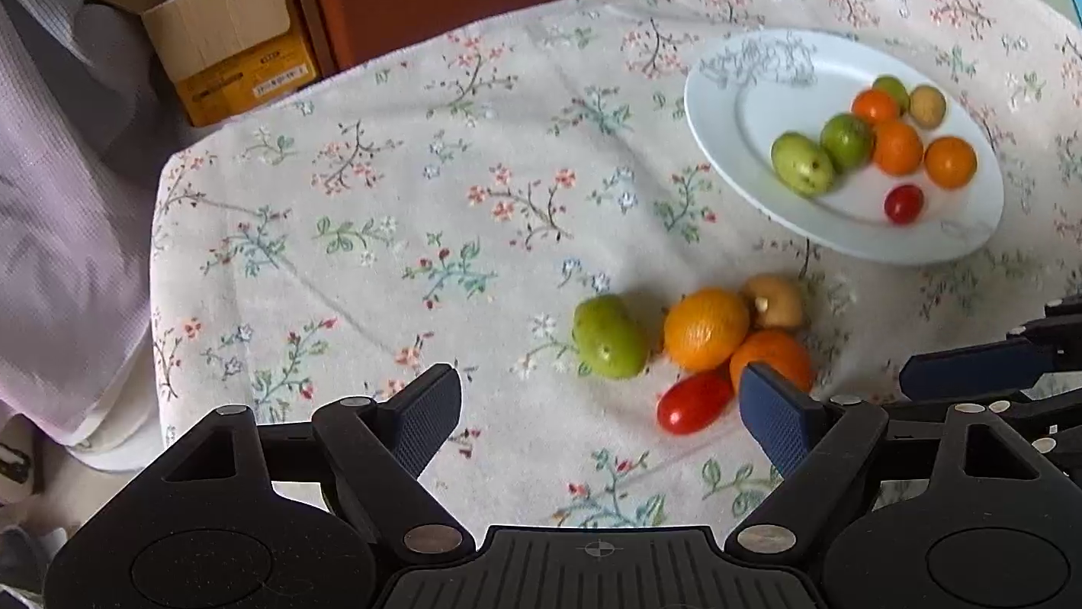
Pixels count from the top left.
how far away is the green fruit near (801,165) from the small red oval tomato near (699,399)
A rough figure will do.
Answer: 0.13 metres
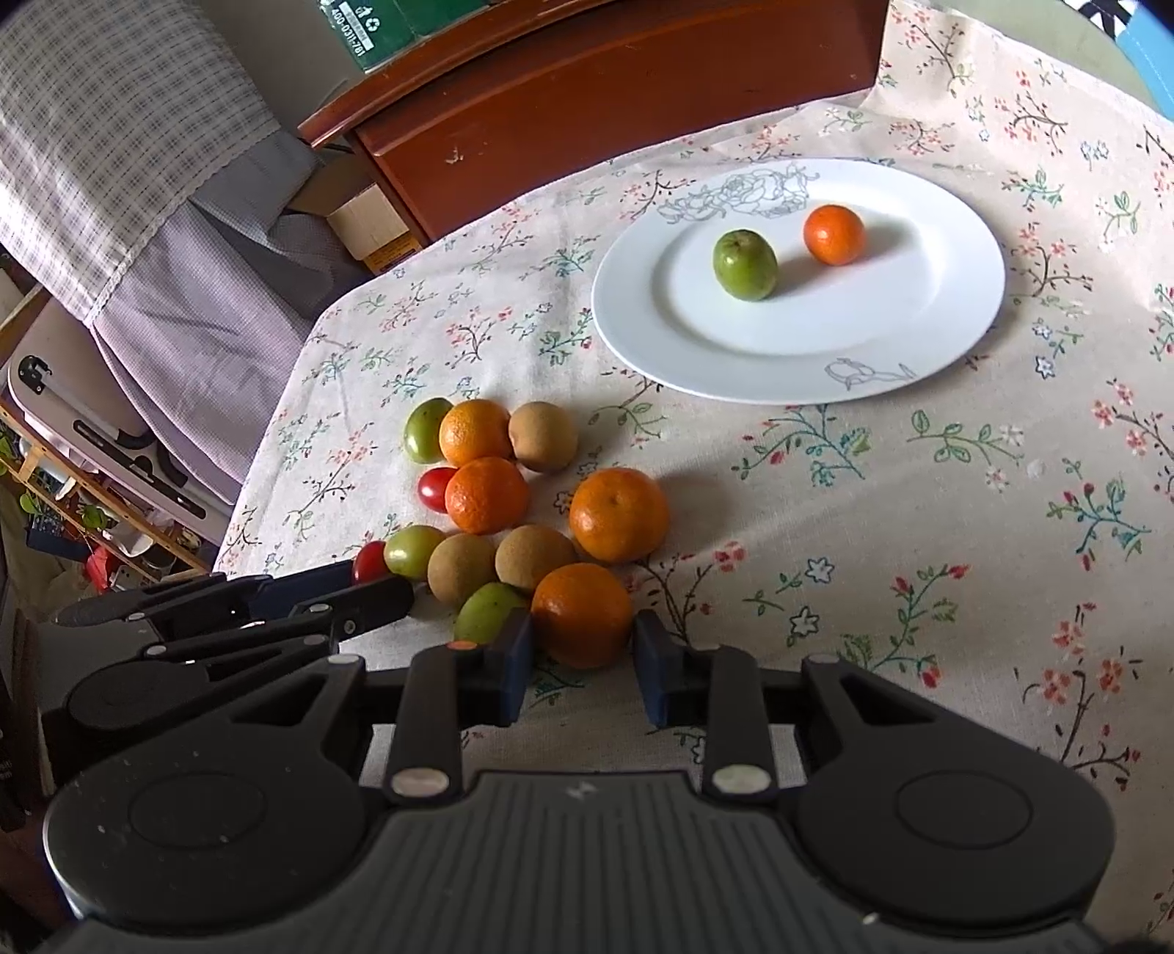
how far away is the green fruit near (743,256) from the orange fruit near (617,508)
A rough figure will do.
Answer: 0.13 metres
